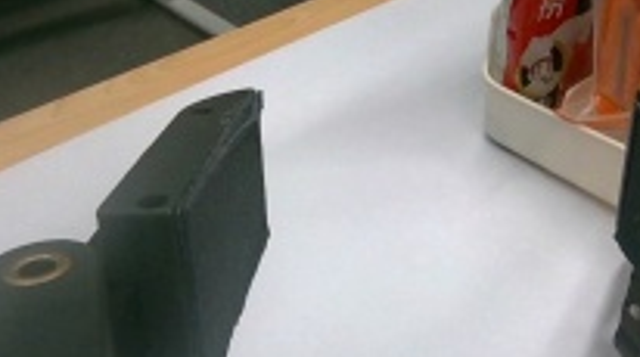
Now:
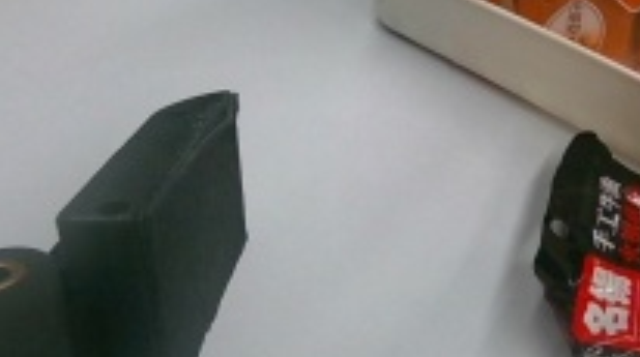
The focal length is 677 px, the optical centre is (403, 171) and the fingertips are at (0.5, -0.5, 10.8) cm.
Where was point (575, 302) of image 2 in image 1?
out of view
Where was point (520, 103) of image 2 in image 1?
[606, 208]
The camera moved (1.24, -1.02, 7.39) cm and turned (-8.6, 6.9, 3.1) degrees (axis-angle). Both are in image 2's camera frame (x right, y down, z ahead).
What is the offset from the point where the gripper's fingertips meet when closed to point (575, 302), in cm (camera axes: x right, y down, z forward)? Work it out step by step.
Match in image 1: out of view, so can't triangulate
Depth ≈ 25.7 cm
Right of the camera = (x − centre x) × depth / focal length = (575 − 403) × 25.7 / 677 = 6.5 cm
Down from the camera = (y − centre y) × depth / focal length = (302 − 171) × 25.7 / 677 = 5.0 cm
From the fingertips = (right, down, depth) − fingertips = (6.5, 5.0, 25.7) − (0.5, -0.5, 10.8) = (6.0, 5.5, 14.9) cm
Would the fingertips close on that exact spot? no
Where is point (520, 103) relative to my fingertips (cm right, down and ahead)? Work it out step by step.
Match in image 1: (606, 208)
Lens distortion: small
Without the rotation = (606, 208) rotated by (8.6, -6.9, -3.1) degrees = (519, 98)
Disparity in y = 98 − 103 = -5 px, too small to triangulate
Depth ≈ 35.3 cm
Right of the camera = (x − centre x) × depth / focal length = (520 − 403) × 35.3 / 677 = 6.1 cm
Down from the camera = (y − centre y) × depth / focal length = (103 − 171) × 35.3 / 677 = -3.5 cm
From the fingertips = (right, down, depth) − fingertips = (6.1, -3.5, 35.3) − (0.5, -0.5, 10.8) = (5.6, -3.0, 24.5) cm
Would the fingertips close on that exact spot? no
